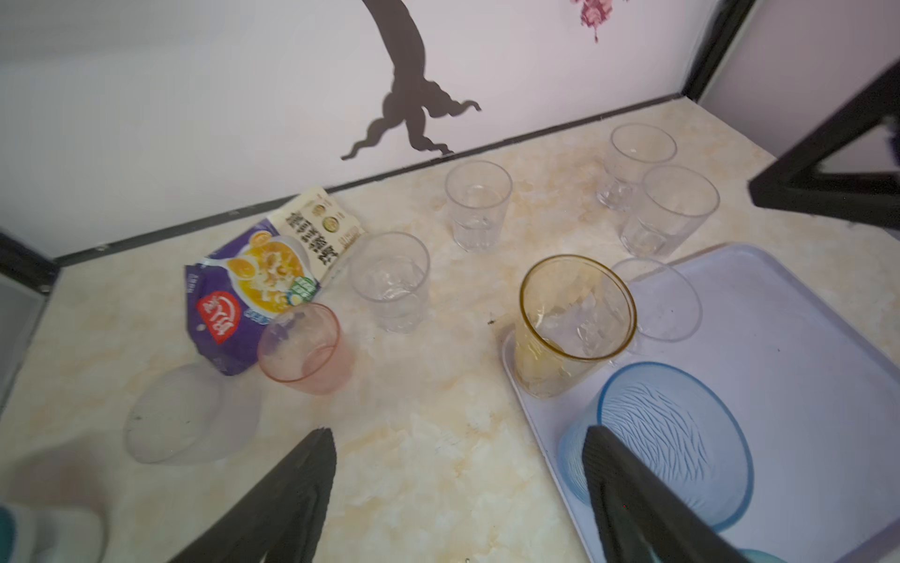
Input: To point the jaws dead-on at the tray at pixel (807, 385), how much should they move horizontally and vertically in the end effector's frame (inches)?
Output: right by 14.5, down by 6.4
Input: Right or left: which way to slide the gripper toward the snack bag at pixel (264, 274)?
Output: left
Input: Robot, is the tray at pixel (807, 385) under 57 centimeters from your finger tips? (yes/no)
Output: Yes
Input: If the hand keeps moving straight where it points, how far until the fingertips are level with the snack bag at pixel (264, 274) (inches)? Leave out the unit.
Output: 12.1
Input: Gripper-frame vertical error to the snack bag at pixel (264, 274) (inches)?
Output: down by 4.1
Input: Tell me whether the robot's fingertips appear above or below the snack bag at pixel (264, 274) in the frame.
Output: Below
